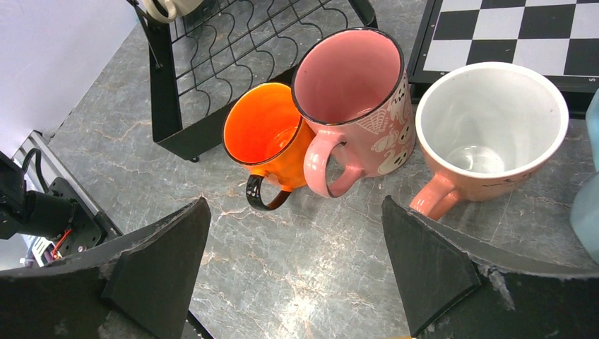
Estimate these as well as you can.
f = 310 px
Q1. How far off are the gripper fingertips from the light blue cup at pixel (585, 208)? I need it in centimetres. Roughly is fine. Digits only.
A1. 19

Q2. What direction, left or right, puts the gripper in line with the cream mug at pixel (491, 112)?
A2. right

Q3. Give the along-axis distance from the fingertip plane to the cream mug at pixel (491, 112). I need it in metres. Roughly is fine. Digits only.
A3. 0.10

